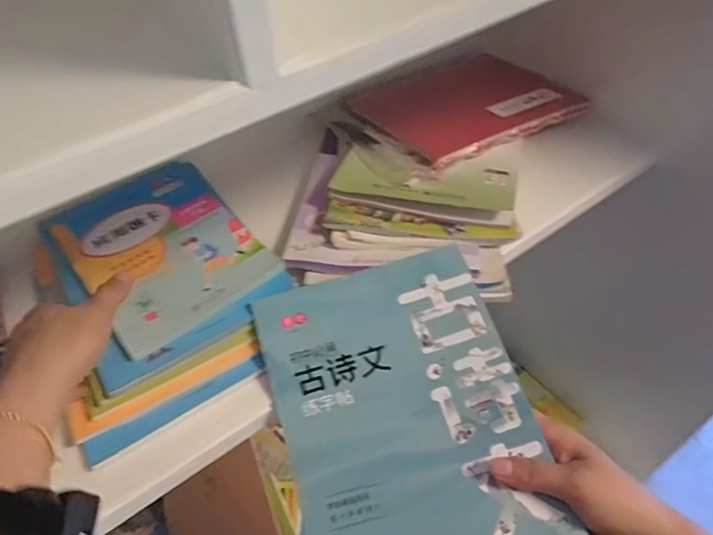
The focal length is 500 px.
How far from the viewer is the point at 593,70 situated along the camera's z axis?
633 millimetres

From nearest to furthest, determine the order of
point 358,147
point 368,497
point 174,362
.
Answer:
point 368,497 < point 174,362 < point 358,147

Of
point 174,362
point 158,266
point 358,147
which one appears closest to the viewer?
point 174,362

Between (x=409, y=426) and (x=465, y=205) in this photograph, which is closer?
(x=409, y=426)

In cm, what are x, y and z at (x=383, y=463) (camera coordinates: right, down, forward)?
(2.0, 14.6, 37.1)

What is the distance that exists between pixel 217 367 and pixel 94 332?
0.114 metres

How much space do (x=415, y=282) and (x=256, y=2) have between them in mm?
265

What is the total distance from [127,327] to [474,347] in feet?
0.923

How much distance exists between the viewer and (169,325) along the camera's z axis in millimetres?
414

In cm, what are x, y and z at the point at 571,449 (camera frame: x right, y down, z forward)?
(14.8, 12.5, 34.3)

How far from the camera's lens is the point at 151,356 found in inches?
15.73

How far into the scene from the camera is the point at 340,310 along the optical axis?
420 millimetres

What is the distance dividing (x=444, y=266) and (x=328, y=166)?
0.215 m

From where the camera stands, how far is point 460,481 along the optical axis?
355 mm

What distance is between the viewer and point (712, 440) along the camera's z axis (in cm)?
121.7

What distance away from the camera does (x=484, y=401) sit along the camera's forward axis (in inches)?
14.80

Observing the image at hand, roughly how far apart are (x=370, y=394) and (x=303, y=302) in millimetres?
94

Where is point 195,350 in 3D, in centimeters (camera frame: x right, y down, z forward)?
(-13.2, 6.8, 40.9)

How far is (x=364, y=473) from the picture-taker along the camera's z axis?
14.51 inches

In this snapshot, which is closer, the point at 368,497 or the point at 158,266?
the point at 368,497

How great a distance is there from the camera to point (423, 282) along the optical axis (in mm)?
422

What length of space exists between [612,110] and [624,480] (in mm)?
484

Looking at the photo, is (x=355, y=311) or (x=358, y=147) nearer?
(x=355, y=311)
